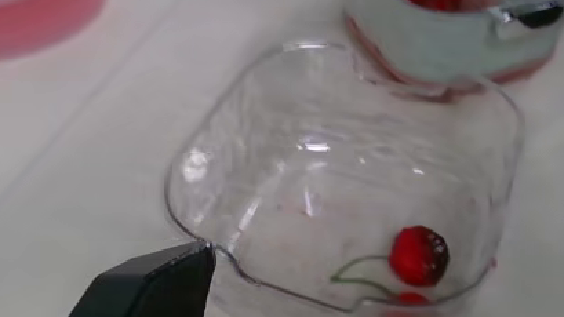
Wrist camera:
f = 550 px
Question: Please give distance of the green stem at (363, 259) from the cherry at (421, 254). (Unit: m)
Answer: 0.036 m

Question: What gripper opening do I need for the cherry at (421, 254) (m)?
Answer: 0.030 m

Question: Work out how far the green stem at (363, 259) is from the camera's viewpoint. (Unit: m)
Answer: 0.302 m

